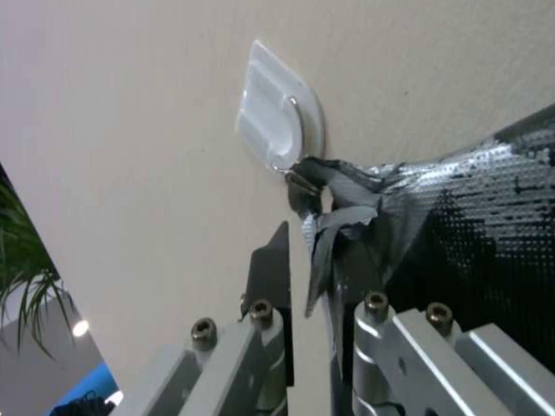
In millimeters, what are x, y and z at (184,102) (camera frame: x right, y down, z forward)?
(-64, -54, 209)

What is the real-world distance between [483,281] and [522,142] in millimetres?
35

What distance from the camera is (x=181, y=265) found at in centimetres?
27.7

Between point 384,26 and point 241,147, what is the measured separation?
0.10 meters

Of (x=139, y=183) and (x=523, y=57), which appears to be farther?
(x=139, y=183)

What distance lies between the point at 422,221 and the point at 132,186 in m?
0.28

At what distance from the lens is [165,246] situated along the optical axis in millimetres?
289

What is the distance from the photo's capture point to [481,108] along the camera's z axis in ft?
0.32

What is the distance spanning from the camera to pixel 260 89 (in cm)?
15.8

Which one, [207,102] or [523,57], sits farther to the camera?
[207,102]

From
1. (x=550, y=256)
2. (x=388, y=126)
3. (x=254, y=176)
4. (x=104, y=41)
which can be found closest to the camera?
(x=550, y=256)

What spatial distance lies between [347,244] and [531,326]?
61 millimetres

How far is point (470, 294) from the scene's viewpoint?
0.338ft

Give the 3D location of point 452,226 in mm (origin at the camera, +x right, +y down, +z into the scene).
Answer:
(60, 5, 101)

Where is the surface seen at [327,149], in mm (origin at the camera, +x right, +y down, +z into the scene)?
(23, -21, 142)

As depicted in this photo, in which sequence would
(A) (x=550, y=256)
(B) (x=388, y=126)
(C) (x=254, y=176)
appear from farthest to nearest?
(C) (x=254, y=176)
(B) (x=388, y=126)
(A) (x=550, y=256)

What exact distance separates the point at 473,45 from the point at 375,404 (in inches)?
3.52

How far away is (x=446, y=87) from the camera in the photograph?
10.2 cm

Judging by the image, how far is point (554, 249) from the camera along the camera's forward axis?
0.08m

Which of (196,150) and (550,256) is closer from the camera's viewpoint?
(550,256)

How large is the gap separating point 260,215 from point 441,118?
0.360 ft

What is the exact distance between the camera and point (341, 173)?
0.12 meters

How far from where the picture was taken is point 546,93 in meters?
0.09
